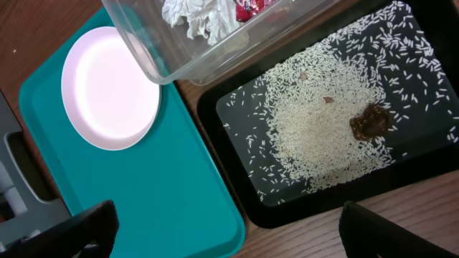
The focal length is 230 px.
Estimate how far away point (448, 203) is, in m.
0.256
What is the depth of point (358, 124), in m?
0.270
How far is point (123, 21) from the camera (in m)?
0.241
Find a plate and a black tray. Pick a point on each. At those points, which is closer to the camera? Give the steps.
Plate: at (110, 94), depth ≈ 37.0 cm
Black tray: at (429, 165), depth ≈ 25.3 cm
Depths: 25.3 < 37.0
Closer: black tray
